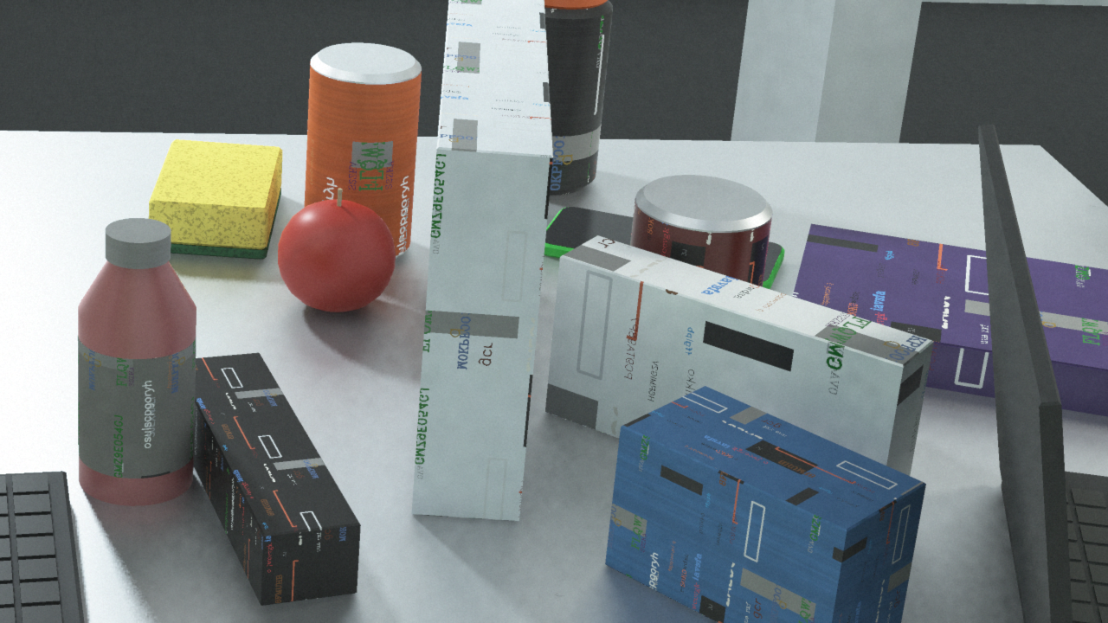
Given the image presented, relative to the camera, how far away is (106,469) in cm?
102.8

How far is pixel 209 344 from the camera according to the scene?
1199mm

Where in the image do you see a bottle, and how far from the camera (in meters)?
(136, 371), 1.005 meters

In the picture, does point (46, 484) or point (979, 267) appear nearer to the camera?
point (46, 484)

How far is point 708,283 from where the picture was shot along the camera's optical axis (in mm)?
1106

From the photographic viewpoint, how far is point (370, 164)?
1284 millimetres

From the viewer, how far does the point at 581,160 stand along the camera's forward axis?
1441 millimetres

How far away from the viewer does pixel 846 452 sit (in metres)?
0.985

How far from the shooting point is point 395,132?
128.3cm

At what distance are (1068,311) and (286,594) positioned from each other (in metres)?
0.536

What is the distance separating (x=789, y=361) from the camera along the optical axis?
1.069m

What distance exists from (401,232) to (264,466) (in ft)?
1.109

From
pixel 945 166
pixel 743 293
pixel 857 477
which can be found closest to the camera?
pixel 857 477

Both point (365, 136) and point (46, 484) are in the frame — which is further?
point (365, 136)

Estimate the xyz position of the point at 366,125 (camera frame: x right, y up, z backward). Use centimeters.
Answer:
(-11.0, 10.9, -127.3)

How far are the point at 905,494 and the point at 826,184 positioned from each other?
584mm

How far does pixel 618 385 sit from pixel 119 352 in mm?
267

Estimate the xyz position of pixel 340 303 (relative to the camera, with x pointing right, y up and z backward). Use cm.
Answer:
(-12.1, 0.5, -122.9)
